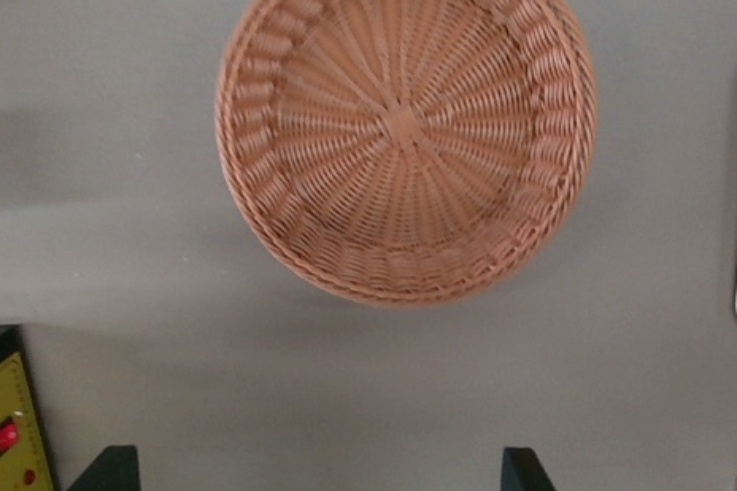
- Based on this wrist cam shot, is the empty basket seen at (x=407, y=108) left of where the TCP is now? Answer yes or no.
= no
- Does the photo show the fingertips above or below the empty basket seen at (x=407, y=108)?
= below
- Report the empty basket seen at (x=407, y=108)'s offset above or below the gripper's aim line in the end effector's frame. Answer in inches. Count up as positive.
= 4.6
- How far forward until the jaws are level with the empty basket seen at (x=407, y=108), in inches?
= 14.6
